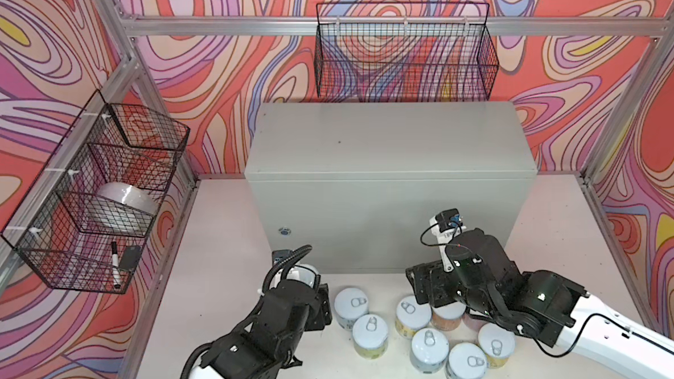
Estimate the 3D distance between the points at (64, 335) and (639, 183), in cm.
131.4
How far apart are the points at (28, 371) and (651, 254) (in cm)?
129.2
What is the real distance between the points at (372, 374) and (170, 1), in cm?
90.1
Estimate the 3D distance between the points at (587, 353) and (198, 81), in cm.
100.3
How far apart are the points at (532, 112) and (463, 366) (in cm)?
70.5
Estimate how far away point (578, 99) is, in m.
1.110
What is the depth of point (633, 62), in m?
1.016
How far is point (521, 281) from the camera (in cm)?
56.2
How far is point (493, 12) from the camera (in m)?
0.939
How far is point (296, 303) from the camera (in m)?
0.578
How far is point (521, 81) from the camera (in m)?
1.056
